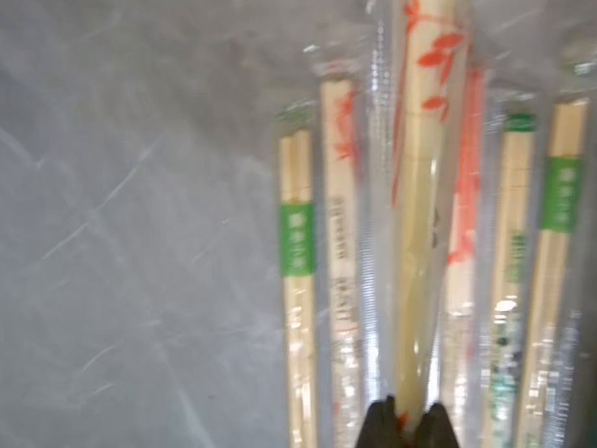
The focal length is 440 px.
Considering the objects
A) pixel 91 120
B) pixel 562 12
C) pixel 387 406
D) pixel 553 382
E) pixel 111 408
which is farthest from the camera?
pixel 111 408

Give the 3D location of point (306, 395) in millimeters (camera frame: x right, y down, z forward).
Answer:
(6, 66, 193)

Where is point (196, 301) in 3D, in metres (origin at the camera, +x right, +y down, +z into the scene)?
(-0.039, 0.029, 0.196)

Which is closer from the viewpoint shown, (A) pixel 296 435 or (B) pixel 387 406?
(B) pixel 387 406

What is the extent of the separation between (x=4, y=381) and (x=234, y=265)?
110mm

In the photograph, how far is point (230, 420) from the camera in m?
0.204

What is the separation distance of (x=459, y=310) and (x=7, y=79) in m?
0.195

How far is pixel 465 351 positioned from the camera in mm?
173

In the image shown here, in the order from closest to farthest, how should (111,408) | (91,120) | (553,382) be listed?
(553,382) < (91,120) < (111,408)

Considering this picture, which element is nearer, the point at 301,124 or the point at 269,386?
the point at 301,124

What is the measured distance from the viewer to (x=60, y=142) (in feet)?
0.638

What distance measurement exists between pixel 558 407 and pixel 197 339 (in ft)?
0.500

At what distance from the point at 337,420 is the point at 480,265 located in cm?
8.6

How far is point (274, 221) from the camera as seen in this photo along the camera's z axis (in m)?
0.181

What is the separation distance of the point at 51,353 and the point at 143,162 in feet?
0.284

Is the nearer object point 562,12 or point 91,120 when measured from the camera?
point 562,12

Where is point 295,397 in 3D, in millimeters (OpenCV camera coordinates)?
(1, 67, 195)

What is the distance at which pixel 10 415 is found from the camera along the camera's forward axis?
0.739 feet

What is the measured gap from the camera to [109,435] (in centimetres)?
21.7

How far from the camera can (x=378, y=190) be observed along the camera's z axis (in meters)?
0.169

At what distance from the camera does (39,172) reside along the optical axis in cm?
19.9

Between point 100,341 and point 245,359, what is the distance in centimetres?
6.0

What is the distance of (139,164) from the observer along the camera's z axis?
18.9 centimetres
